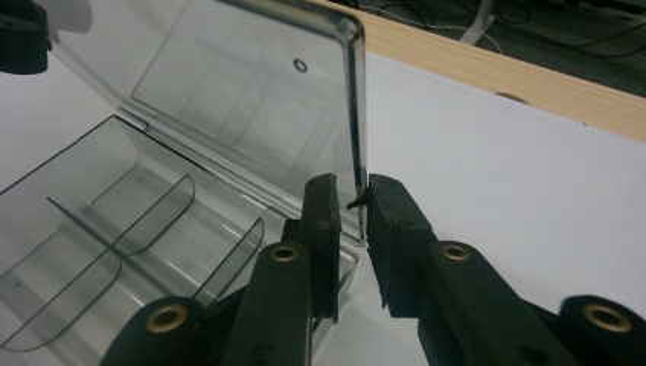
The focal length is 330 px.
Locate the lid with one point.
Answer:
(252, 84)

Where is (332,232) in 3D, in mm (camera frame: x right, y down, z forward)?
(2, 11, 76)

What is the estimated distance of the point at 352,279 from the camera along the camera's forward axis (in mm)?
193

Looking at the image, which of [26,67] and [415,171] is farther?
[415,171]

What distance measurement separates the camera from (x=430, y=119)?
0.266 m

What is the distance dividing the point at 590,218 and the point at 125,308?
0.290 meters

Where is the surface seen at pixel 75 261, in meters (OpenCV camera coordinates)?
(-0.152, 0.049, 0.203)

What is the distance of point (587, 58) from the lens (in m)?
1.267

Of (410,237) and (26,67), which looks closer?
(410,237)

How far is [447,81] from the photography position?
29.2 cm

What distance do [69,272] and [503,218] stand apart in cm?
27.3

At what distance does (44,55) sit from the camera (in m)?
0.150

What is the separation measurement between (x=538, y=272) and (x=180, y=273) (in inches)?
8.34

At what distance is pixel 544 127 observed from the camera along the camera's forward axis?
0.843ft

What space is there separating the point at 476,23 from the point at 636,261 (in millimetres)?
1406

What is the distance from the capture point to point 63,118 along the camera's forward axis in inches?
10.84

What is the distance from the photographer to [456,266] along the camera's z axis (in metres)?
0.066

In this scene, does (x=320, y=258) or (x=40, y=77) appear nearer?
(x=320, y=258)
